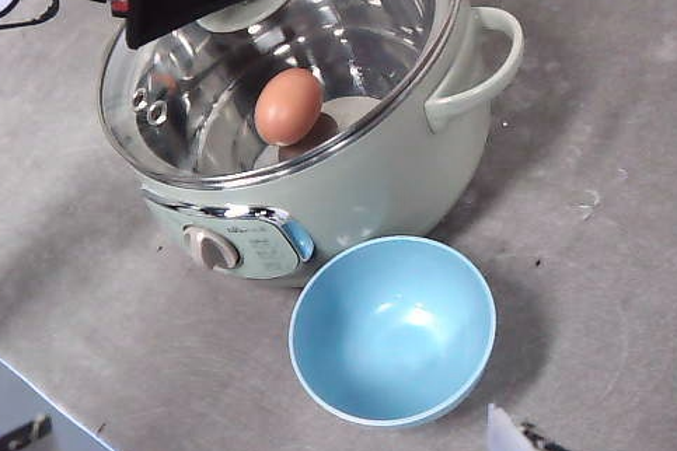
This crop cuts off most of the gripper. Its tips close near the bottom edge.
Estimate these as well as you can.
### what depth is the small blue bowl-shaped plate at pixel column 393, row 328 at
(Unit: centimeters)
From the viewpoint of this photo, the small blue bowl-shaped plate is 41.4 cm away.

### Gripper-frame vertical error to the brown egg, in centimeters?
In the end effector's frame, the brown egg's up/down displacement from the approach line is 4.8 cm up.

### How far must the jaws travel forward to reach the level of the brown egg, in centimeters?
Along the gripper's pointing direction, the brown egg lies ahead of the fingertips by 33.6 cm.

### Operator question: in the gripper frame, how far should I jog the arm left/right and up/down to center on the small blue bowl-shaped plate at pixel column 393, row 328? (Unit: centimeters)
The sideways and vertical offset from the gripper's axis to the small blue bowl-shaped plate at pixel column 393, row 328 is 7.5 cm right and 8.8 cm down.

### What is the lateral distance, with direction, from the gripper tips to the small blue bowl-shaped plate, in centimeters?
Seen from the wrist camera, the small blue bowl-shaped plate is offset from the fingertips by 7.5 cm right.

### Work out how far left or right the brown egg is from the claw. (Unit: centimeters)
The side-to-side move that centers the gripper on the brown egg is 0.7 cm right.

